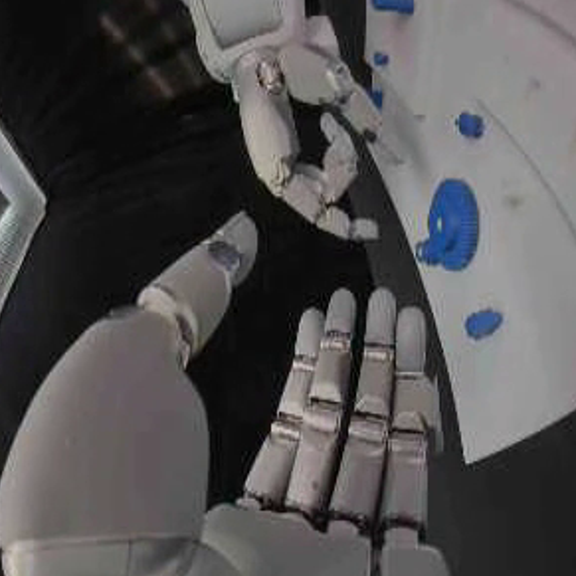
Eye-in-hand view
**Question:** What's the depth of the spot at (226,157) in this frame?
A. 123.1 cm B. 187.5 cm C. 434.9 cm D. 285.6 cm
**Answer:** A.

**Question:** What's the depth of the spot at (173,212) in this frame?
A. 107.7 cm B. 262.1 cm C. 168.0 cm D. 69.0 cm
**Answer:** A.

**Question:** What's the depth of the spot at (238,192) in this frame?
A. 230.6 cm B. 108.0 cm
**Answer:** B.

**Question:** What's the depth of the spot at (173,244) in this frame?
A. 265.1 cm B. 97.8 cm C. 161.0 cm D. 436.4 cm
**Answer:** B.

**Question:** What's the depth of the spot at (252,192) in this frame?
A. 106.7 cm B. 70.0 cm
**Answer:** A.

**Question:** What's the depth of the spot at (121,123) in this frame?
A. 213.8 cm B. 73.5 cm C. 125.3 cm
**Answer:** C.

